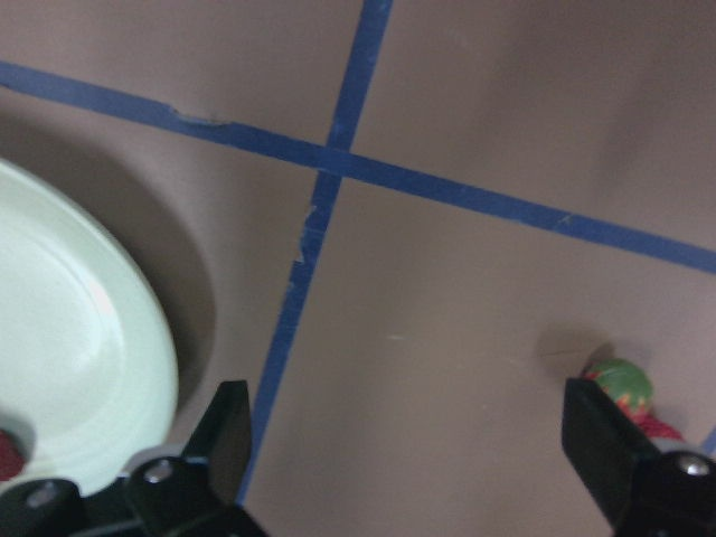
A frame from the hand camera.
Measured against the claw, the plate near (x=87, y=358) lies left.
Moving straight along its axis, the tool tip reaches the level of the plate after 6.9 cm.
